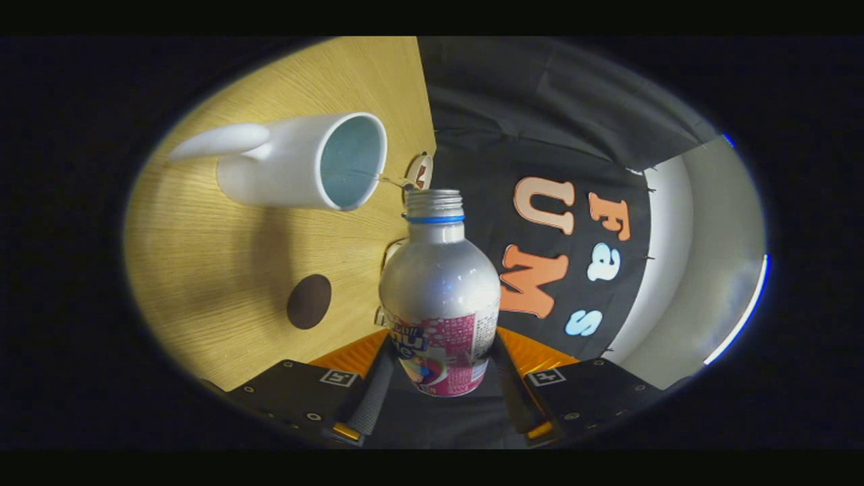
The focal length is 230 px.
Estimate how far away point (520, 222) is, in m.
0.870
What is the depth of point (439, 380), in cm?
10.9
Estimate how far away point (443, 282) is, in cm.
9.3
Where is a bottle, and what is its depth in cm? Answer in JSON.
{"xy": [439, 296], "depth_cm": 9.1}
